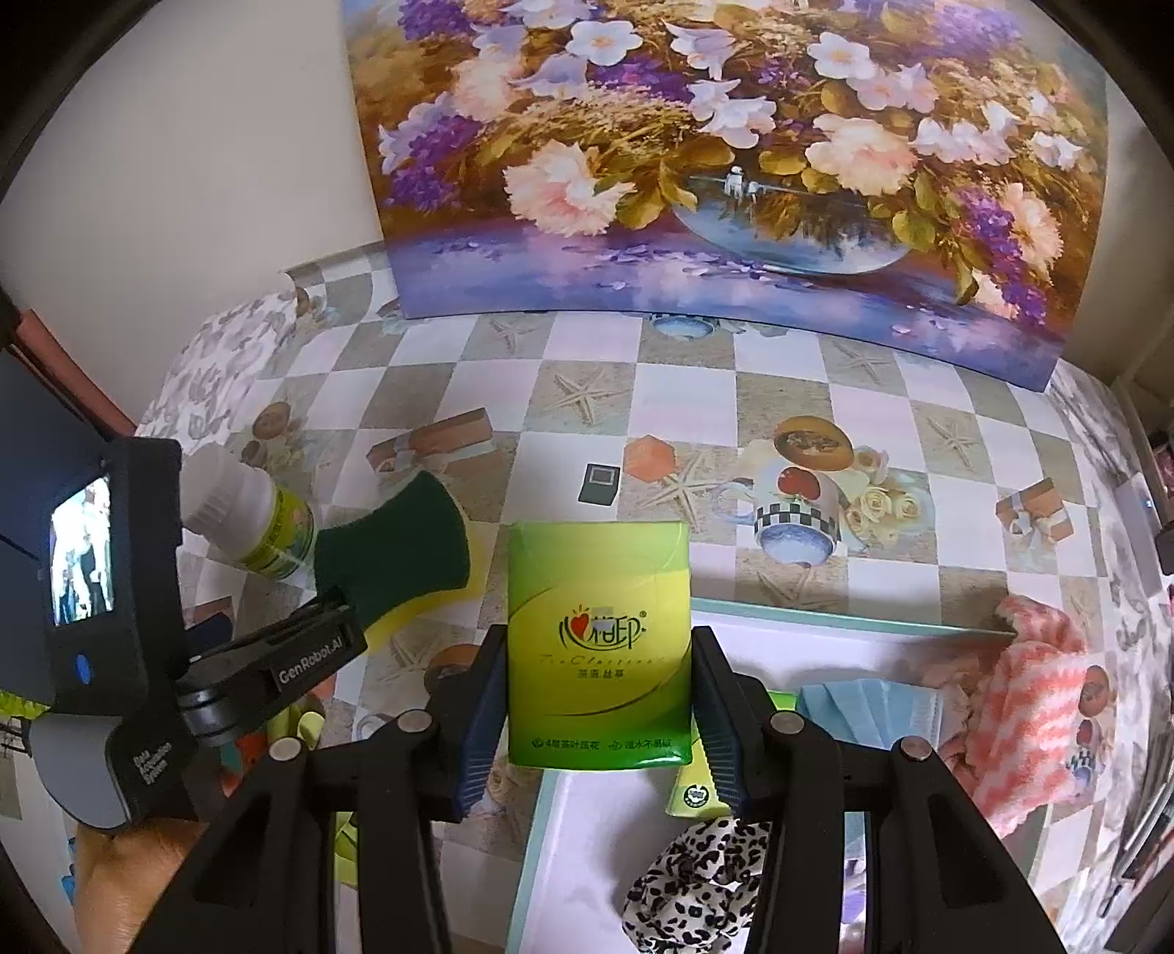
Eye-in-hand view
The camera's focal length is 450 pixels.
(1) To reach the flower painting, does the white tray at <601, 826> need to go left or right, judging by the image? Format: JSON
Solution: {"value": "right"}
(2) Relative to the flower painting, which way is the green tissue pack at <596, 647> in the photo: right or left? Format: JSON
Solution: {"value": "left"}
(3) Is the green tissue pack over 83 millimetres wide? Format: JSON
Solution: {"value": false}
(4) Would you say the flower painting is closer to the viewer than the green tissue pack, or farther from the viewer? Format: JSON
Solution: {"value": "farther"}
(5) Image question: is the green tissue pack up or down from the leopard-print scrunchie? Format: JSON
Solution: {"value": "up"}
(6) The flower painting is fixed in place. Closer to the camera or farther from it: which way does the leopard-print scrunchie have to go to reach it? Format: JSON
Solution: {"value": "farther"}
